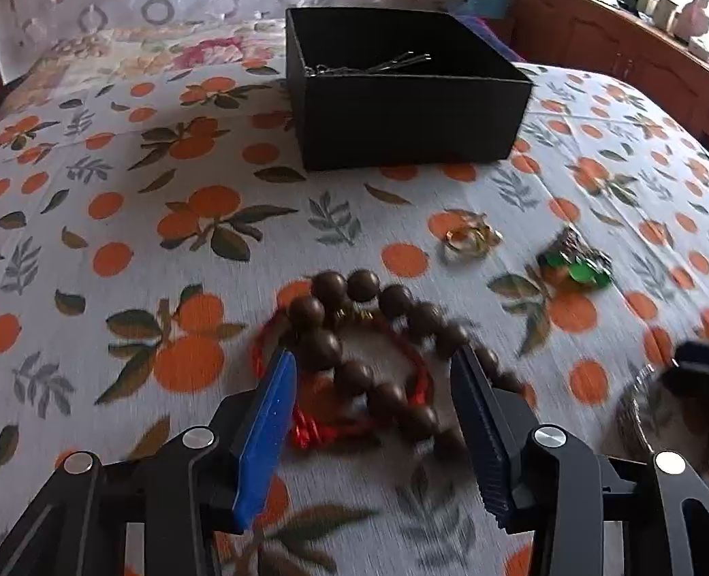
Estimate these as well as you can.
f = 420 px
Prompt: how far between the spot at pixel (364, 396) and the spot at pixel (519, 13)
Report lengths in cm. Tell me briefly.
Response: Somewhere around 202.3 centimetres.

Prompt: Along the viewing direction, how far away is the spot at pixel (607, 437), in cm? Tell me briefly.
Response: About 13.7 centimetres.

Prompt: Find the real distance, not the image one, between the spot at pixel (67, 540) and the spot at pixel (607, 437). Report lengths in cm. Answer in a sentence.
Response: The distance is about 17.2 centimetres.

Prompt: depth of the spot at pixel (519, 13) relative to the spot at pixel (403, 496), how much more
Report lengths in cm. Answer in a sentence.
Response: The spot at pixel (519, 13) is farther by 138.9 centimetres.

